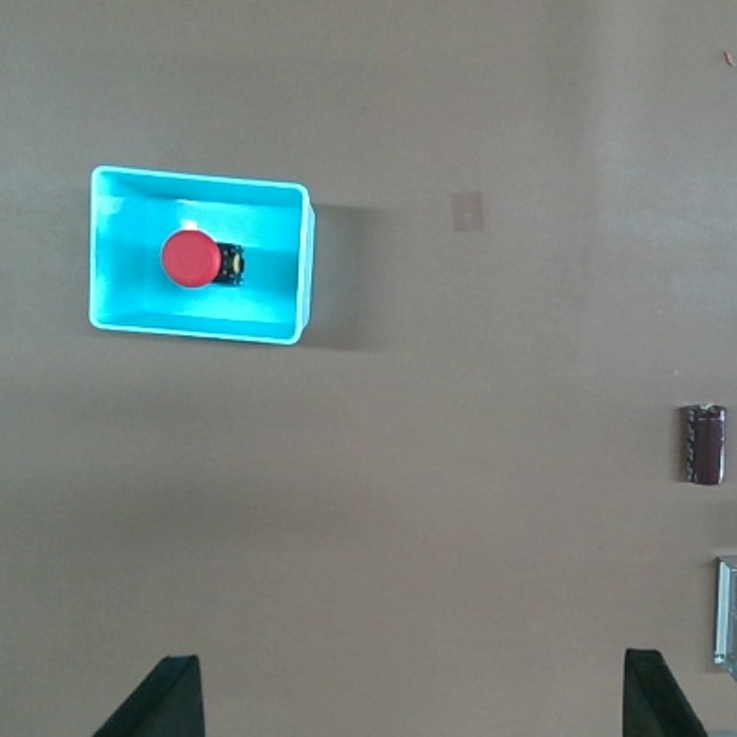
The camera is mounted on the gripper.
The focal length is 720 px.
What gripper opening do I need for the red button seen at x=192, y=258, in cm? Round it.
Around 4 cm across.

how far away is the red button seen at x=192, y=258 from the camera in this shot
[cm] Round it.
The depth is 48 cm.

